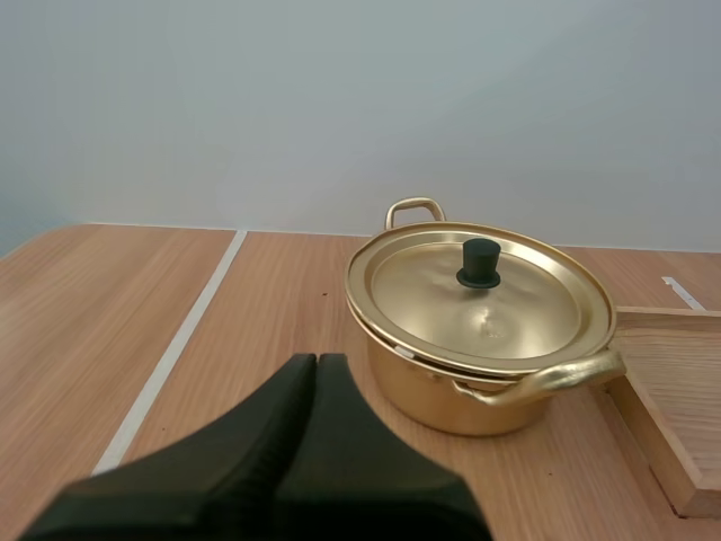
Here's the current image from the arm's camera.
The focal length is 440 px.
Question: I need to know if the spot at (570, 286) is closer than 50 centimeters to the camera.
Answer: Yes.

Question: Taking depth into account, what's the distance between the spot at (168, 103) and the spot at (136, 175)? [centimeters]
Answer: 9

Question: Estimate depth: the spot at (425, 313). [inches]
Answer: 10

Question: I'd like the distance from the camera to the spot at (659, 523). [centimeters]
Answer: 23

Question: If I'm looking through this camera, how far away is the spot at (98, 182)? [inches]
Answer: 19

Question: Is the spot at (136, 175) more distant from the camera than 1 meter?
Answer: No.

